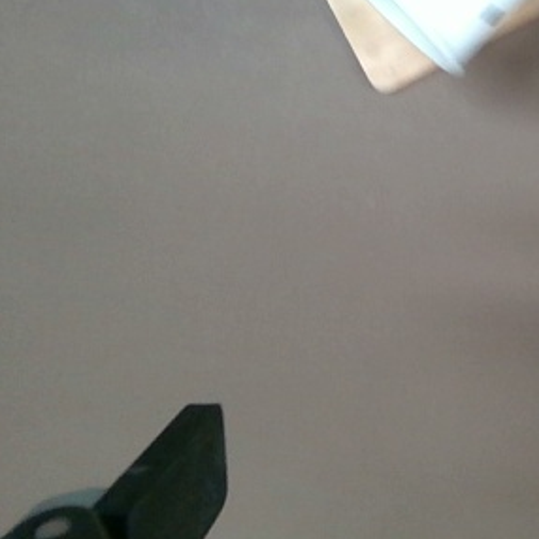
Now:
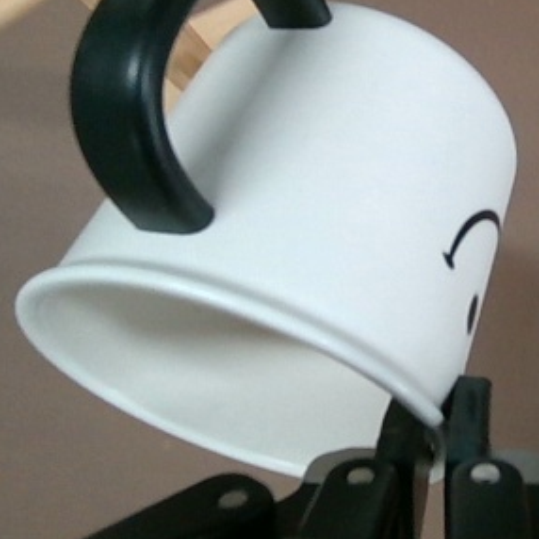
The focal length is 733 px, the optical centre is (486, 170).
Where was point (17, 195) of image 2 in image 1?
[246, 16]
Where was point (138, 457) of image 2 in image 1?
[353, 210]
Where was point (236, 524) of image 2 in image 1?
on the gripper
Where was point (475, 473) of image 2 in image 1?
on the gripper
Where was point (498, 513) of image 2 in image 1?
on the gripper
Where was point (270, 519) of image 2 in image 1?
on the gripper
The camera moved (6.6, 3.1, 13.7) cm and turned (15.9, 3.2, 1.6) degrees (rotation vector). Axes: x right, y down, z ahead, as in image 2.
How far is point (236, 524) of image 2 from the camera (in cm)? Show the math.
In image 1: it moves with the camera, so can't triangulate
Depth by eye ~ 10.5 cm
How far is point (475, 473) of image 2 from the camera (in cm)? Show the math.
In image 1: it moves with the camera, so can't triangulate
Depth by eye ~ 11.8 cm
